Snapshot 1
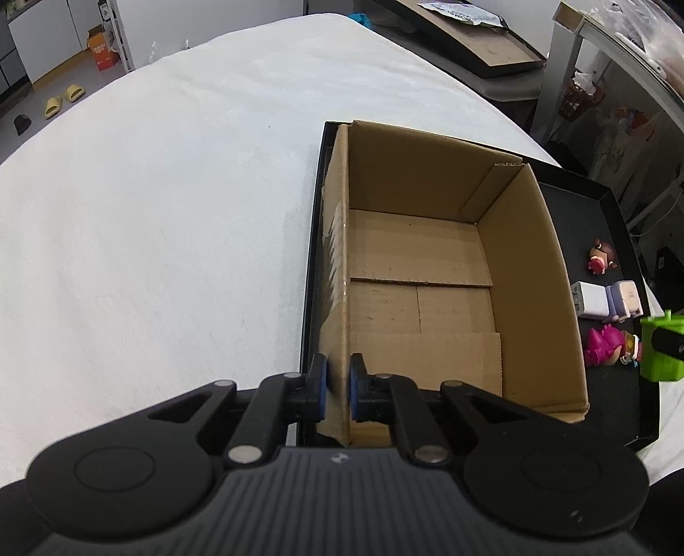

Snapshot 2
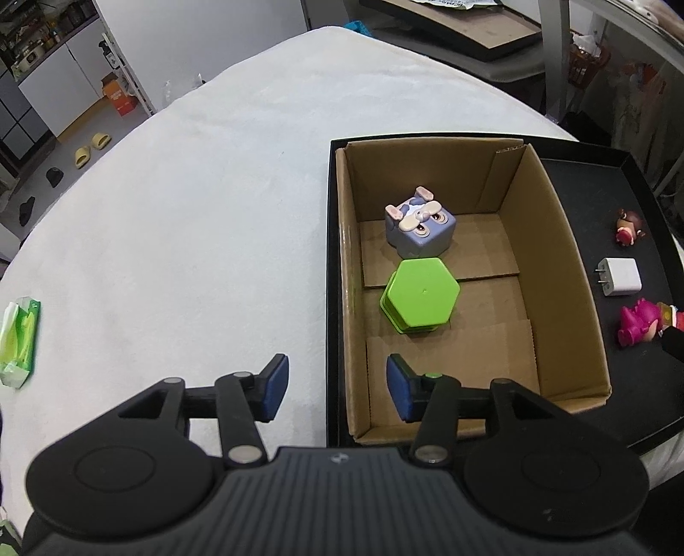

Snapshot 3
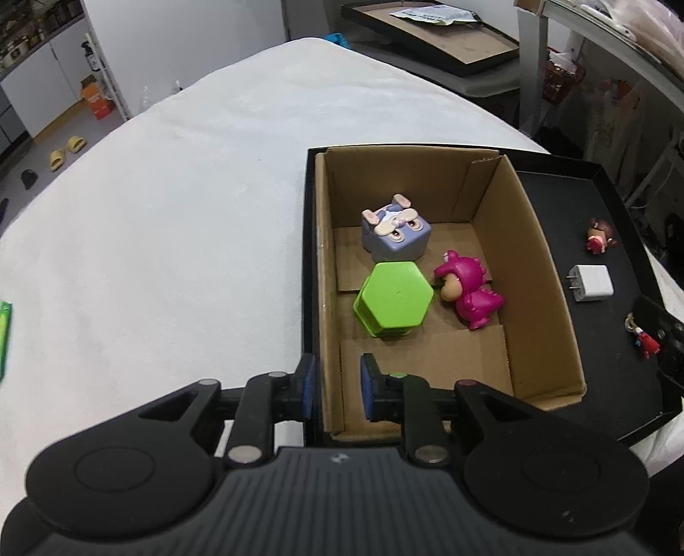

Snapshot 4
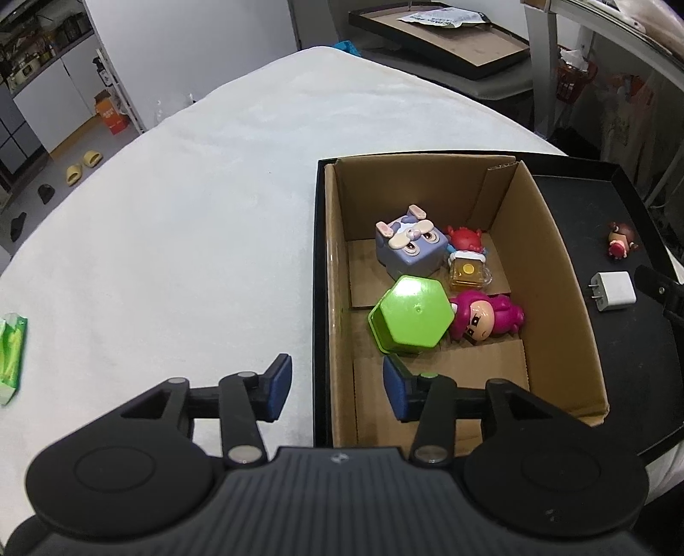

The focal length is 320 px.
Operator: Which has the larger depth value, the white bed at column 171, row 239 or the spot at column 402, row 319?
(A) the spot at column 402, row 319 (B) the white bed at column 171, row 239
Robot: B
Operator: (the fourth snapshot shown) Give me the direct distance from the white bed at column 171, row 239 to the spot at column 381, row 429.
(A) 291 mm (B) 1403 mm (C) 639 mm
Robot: A
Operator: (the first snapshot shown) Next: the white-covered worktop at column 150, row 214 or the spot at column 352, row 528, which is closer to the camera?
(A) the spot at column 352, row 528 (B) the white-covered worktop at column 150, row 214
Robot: A
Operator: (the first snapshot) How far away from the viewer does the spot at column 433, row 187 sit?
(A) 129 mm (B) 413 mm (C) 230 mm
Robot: C
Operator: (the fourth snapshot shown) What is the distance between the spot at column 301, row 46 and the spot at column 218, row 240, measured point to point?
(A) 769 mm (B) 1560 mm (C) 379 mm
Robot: B
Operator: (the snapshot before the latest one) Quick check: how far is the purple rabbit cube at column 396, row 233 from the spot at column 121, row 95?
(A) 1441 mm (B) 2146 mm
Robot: A
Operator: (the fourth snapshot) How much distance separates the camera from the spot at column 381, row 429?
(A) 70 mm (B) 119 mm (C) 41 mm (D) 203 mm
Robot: D
